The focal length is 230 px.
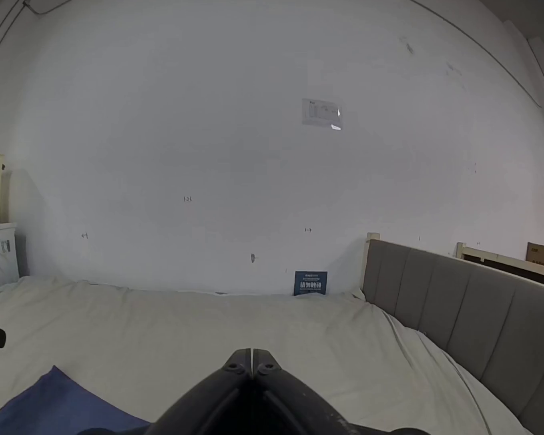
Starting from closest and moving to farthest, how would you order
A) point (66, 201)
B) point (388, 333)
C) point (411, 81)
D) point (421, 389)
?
1. point (421, 389)
2. point (388, 333)
3. point (66, 201)
4. point (411, 81)

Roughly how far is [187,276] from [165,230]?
258 millimetres

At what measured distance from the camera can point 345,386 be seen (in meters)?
0.405

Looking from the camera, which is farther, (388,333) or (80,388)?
(388,333)

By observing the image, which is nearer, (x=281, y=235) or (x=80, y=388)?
(x=80, y=388)

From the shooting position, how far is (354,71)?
1.157m

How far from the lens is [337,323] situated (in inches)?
28.84

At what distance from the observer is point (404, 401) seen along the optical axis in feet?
1.074

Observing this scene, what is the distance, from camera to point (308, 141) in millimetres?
1133

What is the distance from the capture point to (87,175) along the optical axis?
3.243 ft

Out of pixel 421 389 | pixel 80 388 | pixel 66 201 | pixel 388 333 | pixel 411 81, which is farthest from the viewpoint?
pixel 411 81

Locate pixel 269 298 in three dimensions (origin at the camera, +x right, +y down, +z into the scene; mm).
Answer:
(-9, 372, 1004)

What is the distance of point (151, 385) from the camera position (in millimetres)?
353

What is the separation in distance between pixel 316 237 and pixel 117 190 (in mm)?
1065

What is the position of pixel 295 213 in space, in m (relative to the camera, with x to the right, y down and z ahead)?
(0.115, -0.021, 1.127)

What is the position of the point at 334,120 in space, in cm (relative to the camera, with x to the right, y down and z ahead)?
(33.6, -53.2, 114.8)

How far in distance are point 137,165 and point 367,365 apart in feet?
4.206

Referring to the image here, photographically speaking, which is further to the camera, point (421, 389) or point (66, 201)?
point (66, 201)

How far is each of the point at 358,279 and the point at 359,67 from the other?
127.2 cm

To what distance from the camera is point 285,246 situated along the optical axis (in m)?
1.122

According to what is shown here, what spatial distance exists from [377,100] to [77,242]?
1.927 meters

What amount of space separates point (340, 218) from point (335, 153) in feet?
1.117

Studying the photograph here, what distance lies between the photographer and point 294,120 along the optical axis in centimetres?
112.2
